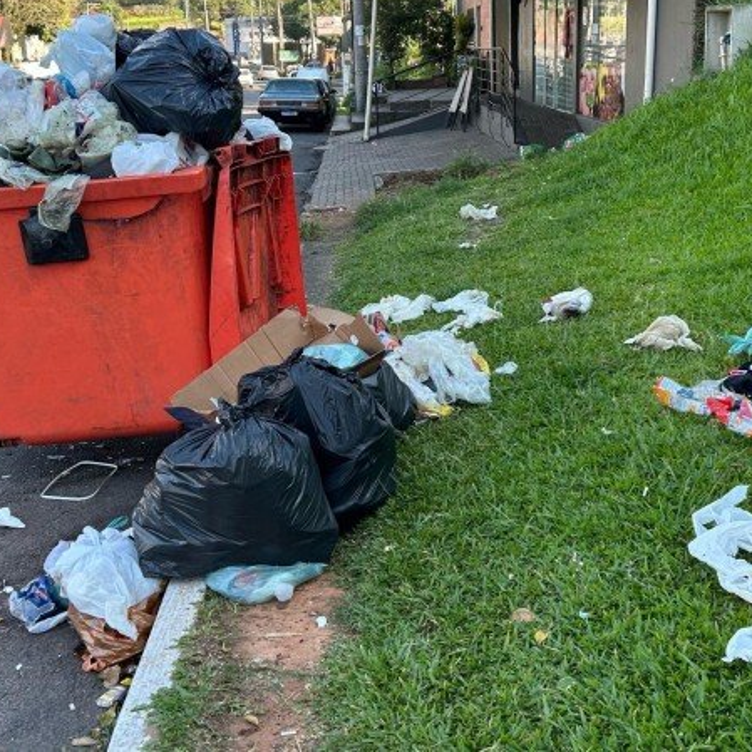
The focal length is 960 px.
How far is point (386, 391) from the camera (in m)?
4.203
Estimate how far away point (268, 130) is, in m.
5.293
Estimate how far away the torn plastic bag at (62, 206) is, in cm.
396.3
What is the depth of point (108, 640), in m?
3.213
